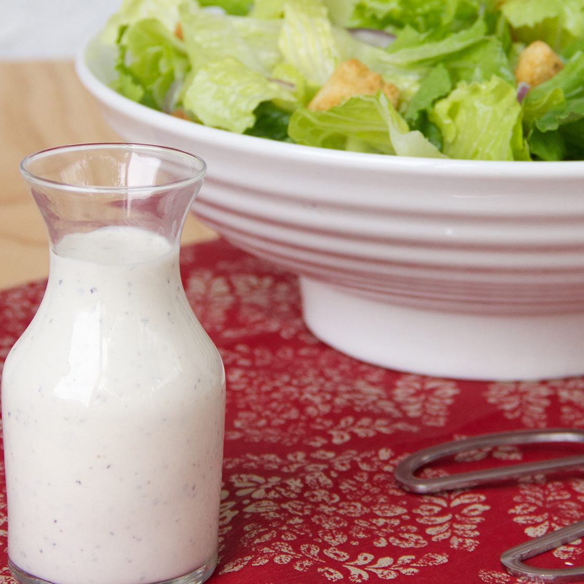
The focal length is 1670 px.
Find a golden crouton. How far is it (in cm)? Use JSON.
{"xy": [351, 85], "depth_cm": 56.6}
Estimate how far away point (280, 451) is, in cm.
54.9
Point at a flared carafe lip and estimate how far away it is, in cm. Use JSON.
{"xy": [110, 147], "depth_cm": 46.6}
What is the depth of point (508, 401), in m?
0.602
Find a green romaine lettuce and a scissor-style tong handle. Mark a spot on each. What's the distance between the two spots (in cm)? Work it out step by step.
Green romaine lettuce: at (359, 129), depth ≈ 55.9 cm
Scissor-style tong handle: at (565, 462), depth ≈ 51.7 cm
Offset in the image plane ≈ 12.5 cm
Depth offset = 55.9 - 51.7 = 4.2 cm
Straight-line distance = √(offset in the image plane² + depth offset²) = √(12.5² + 4.2²) = 13.2 cm
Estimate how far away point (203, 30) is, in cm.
62.2
